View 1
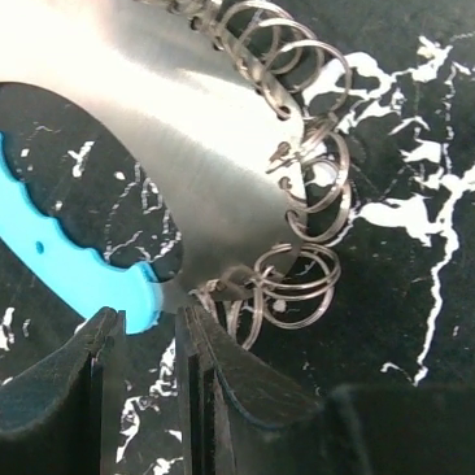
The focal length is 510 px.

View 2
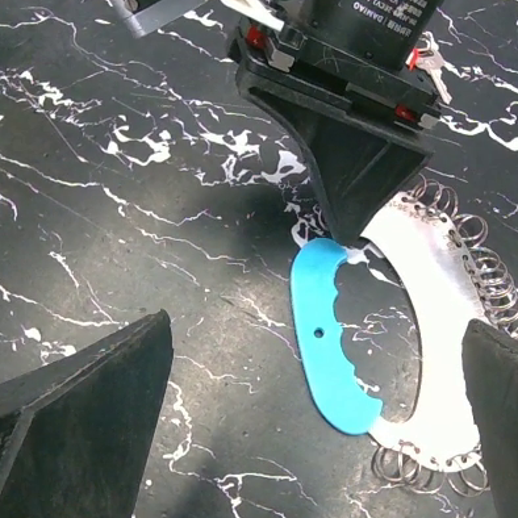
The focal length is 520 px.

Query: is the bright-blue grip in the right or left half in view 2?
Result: Right.
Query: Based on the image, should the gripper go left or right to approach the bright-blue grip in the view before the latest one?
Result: Left.
